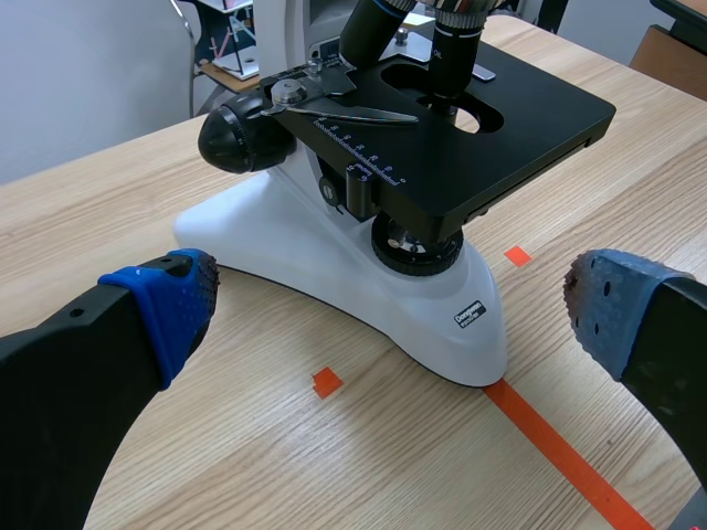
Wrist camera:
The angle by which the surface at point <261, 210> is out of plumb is 73°.
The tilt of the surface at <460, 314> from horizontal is 18°.
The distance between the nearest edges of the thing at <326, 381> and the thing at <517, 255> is 19.5 centimeters.
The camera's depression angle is 51°.
